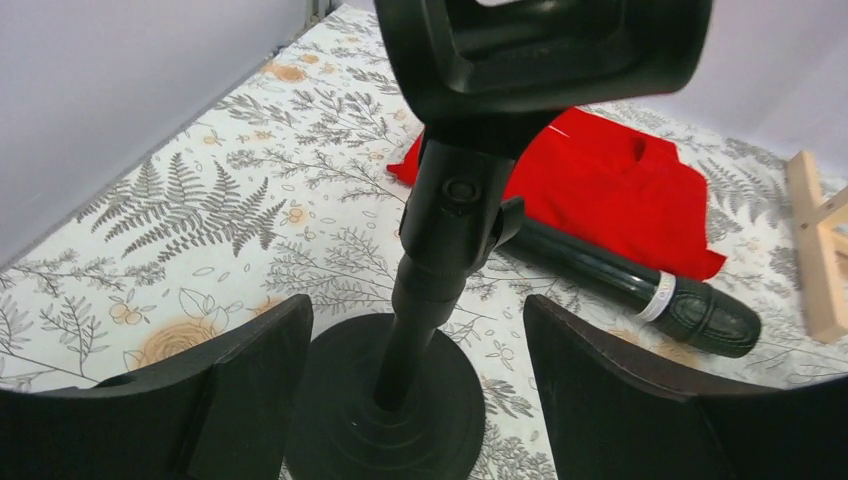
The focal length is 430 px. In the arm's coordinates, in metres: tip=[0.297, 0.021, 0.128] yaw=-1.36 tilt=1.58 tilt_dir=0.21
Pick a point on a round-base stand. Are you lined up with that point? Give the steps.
Round-base stand: pixel (354, 442)
Spot straight below the gripper: (396, 370)
Error right in the image ≈ -0.014 m
Error up in the image ≈ -0.019 m
Image right, in the arm's axes = (cos(yaw), sin(yaw)) = (cos(-1.36), sin(-1.36)) = (0.209, -0.978)
Image up, in the arm's axes = (-sin(yaw), cos(yaw)) = (0.978, 0.209)
Move = error right × image right + error up × image up = -0.014 × (0.209, -0.978) + (-0.019) × (0.978, 0.209) = (-0.022, 0.010) m
New position = tip + move = (0.297, 0.021) + (-0.022, 0.010) = (0.275, 0.031) m
Length of the move = √((-0.022)² + 0.010²) = 0.024 m
Lined up (within 0.02 m)? 0.024 ≥ 0.02, so no
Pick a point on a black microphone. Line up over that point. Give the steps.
Black microphone: pixel (693, 312)
Spot straight below the gripper: (396, 370)
Error right in the image ≈ 0.198 m
Error up in the image ≈ 0.066 m
Image right, in the arm's axes = (cos(yaw), sin(yaw)) = (cos(-1.36), sin(-1.36)) = (0.209, -0.978)
Image up, in the arm's axes = (-sin(yaw), cos(yaw)) = (0.978, 0.209)
Move = error right × image right + error up × image up = 0.198 × (0.209, -0.978) + 0.066 × (0.978, 0.209) = (0.106, -0.180) m
New position = tip + move = (0.297, 0.021) + (0.106, -0.180) = (0.403, -0.159) m
Length of the move = √(0.106² + (-0.180)²) = 0.209 m
Lined up before moving (within 0.02 m)? 0.209 ≥ 0.02, so no
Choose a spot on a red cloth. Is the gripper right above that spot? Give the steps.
Red cloth: pixel (605, 184)
Spot straight below the gripper: (396, 370)
Error right in the image ≈ 0.176 m
Error up in the image ≈ 0.196 m
Image right, in the arm's axes = (cos(yaw), sin(yaw)) = (cos(-1.36), sin(-1.36)) = (0.209, -0.978)
Image up, in the arm's axes = (-sin(yaw), cos(yaw)) = (0.978, 0.209)
Move = error right × image right + error up × image up = 0.176 × (0.209, -0.978) + 0.196 × (0.978, 0.209) = (0.228, -0.131) m
New position = tip + move = (0.297, 0.021) + (0.228, -0.131) = (0.525, -0.110) m
Length of the move = √(0.228² + (-0.131)²) = 0.263 m
Lined up (within 0.02 m)? 0.263 ≥ 0.02, so no
